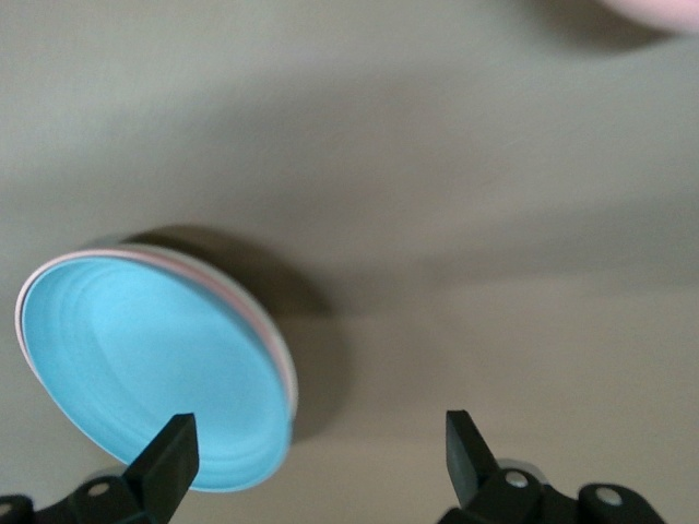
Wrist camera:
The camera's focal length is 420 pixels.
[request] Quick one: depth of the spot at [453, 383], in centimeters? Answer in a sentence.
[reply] The image puts the spot at [453, 383] at a depth of 29.5 cm.
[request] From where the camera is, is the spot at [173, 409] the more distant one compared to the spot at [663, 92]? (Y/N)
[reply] Y
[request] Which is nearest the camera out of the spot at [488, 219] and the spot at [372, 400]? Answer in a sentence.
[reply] The spot at [488, 219] and the spot at [372, 400] differ in depth, and the closer of them is the spot at [488, 219].
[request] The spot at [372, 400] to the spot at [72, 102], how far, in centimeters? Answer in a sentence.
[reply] Measured in 3D, the distance from the spot at [372, 400] to the spot at [72, 102] is 28.2 cm.
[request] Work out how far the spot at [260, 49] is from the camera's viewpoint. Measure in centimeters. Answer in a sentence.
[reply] From the lens, the spot at [260, 49] is about 22.8 cm away.
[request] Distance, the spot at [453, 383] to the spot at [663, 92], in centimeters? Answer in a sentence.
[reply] The vector from the spot at [453, 383] to the spot at [663, 92] has a length of 20.6 cm.
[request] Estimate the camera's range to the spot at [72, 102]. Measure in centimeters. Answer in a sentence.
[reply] Along the camera's viewing axis, the spot at [72, 102] is 26.0 cm out.
